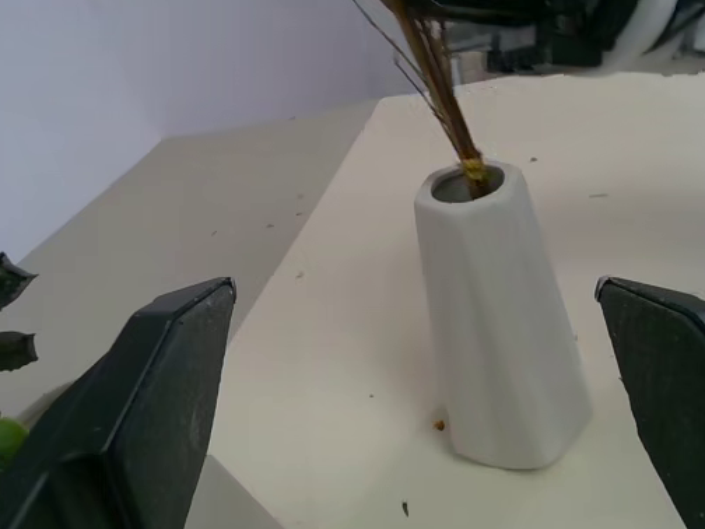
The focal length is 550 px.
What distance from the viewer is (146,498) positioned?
6.5 cm

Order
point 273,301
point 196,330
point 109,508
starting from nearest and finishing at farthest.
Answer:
1. point 109,508
2. point 196,330
3. point 273,301

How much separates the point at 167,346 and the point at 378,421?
256 mm

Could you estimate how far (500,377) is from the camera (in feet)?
0.763

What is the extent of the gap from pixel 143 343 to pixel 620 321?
0.077m

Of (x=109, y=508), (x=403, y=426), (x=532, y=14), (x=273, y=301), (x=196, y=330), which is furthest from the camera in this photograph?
(x=273, y=301)

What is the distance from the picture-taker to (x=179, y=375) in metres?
0.075

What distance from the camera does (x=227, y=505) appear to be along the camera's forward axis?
0.664 feet

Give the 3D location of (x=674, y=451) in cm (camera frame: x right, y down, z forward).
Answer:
(4.8, 2.8, 8.0)

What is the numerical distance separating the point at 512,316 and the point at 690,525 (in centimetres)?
14.5

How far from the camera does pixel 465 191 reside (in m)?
0.225

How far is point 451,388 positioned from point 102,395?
204mm

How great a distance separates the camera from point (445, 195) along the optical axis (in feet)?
0.727

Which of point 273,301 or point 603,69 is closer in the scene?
point 603,69

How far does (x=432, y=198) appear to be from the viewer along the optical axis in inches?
8.42

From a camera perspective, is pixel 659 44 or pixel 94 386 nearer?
pixel 94 386

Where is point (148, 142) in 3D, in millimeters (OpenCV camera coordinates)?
(-330, -199, 895)

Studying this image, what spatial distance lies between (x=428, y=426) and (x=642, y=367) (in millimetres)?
224

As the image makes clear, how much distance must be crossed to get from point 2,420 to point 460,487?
196 millimetres

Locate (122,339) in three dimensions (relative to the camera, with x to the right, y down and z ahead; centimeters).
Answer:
(-3.0, 1.0, 7.3)

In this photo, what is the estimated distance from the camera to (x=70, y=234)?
28.24 inches

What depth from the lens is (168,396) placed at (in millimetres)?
71

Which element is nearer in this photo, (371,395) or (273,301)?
(371,395)
